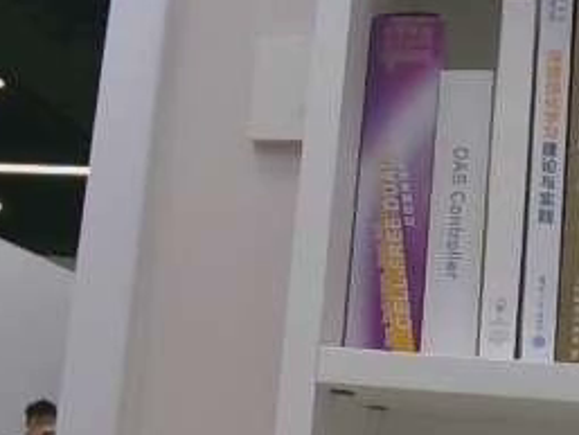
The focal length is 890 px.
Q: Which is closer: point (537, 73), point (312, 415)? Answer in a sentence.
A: Point (312, 415) is nearer the lens.
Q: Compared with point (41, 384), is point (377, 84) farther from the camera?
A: no
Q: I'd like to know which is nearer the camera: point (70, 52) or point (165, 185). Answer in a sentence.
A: That would be point (165, 185).
